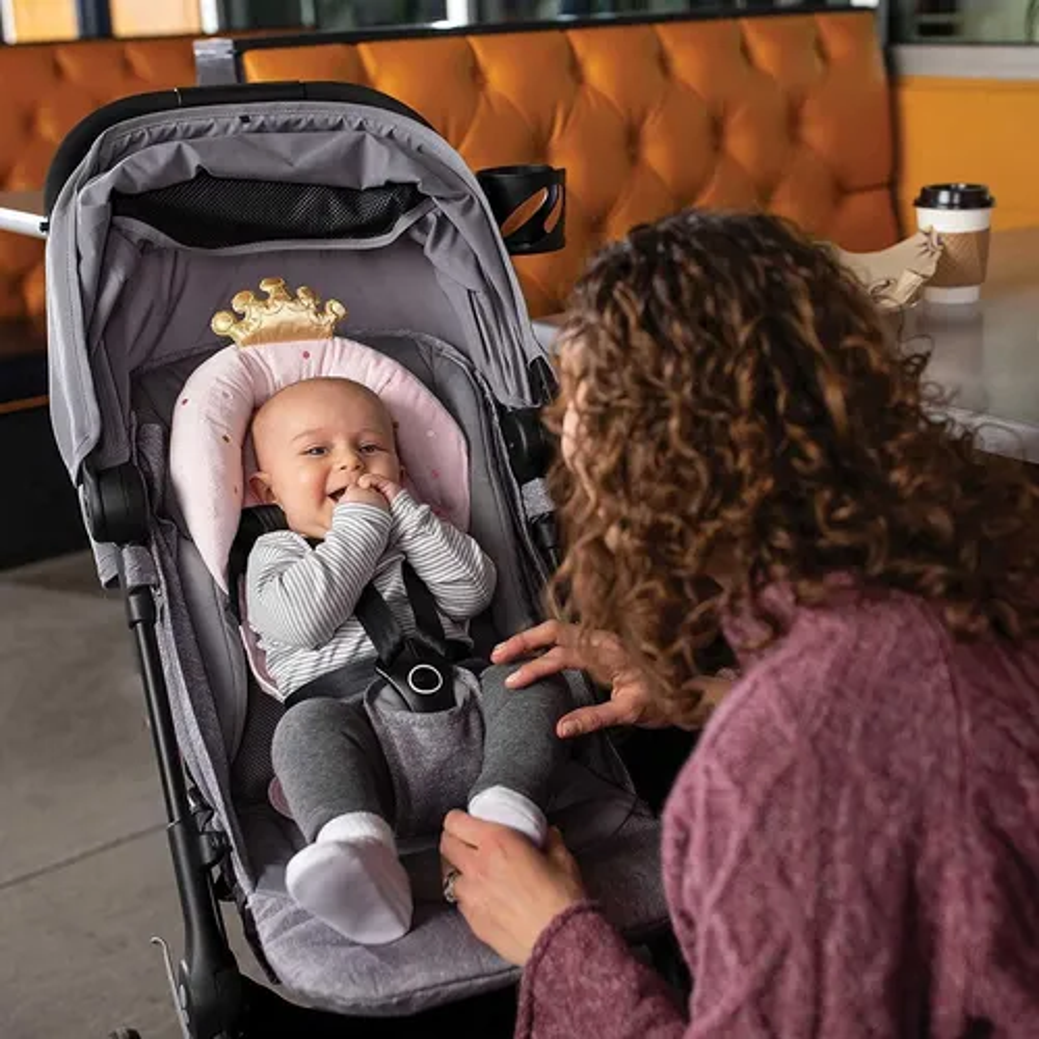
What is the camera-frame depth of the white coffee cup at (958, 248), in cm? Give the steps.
Edge pixels: (953, 182), (953, 304)
Actual size parallel to the image plane ≈ 16.7 cm
Size in pixels = 304 − 182 = 122 px
Focal length ≈ 1530 px
Depth = focal length × actual size / size in pixels = 1530 × 16.7 / 122 = 209.4 cm
